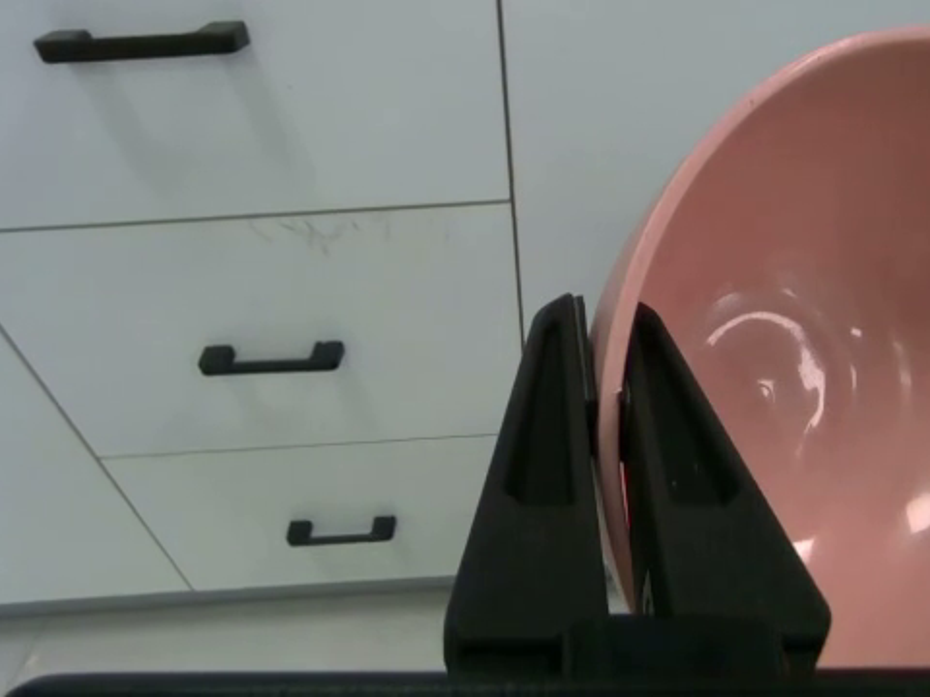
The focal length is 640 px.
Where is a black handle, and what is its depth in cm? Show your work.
Position in the image: (70, 45)
Edge pixels: (35, 48), (248, 37)
Span in the image = sqrt((248 - 35)^2 + (48 - 37)^2) = 213 px
Actual span: about 10.6 cm
Depth = focal length * actual span / span in the image = 640 * 10.6 / 213 = 31.8 cm
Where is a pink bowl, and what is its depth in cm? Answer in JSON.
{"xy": [896, 260], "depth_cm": 16.9}
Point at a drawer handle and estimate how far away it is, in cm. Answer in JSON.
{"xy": [216, 364], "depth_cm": 46.8}
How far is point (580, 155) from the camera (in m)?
0.399
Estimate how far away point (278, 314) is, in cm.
46.4
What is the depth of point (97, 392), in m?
0.505
